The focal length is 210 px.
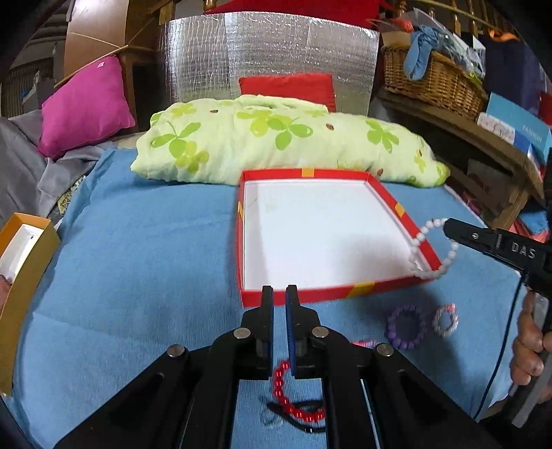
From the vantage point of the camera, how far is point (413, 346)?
0.172 m

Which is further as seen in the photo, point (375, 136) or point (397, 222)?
point (375, 136)

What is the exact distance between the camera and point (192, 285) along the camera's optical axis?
227 millimetres

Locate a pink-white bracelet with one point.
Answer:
(445, 319)

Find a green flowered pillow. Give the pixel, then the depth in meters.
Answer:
[276, 141], 0.371 meters

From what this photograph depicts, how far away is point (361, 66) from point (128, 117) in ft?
3.230

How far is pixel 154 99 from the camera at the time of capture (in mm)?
711

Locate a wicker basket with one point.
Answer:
[434, 79]

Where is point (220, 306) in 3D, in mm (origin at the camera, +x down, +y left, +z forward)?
(73, 58, 211)

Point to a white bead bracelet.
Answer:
(431,248)

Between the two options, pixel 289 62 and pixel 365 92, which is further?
pixel 365 92

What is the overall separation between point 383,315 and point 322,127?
0.351 meters

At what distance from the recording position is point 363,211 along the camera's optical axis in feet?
1.112

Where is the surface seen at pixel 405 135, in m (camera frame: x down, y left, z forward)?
(-0.260, -0.333, 0.426)

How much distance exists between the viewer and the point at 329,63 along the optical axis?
699 mm

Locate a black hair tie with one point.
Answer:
(307,428)

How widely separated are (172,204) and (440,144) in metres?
1.116

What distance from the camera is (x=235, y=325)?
0.196 metres

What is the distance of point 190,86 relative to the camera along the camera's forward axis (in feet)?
2.404

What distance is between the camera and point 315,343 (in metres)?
0.072

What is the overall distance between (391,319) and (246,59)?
1.025 m

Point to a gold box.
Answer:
(20, 283)

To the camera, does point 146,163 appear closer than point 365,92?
Yes
